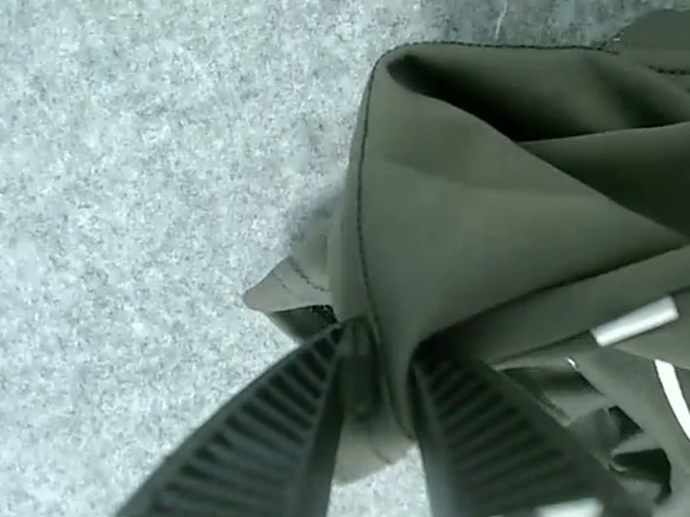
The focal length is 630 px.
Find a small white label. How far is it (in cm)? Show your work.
Location: (661, 312)
Edge pixels: (595, 338), (676, 306)
Size in pixels = √((676 − 595)² + (338 − 306)²) = 87 px
Actual size ≈ 1.6 cm
Distance from the camera = focal length × actual size ÷ size in pixels = 630 × 1.6 ÷ 87 = 11.6 cm
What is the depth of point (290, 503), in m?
0.083
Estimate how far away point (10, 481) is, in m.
0.259
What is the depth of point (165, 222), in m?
0.224
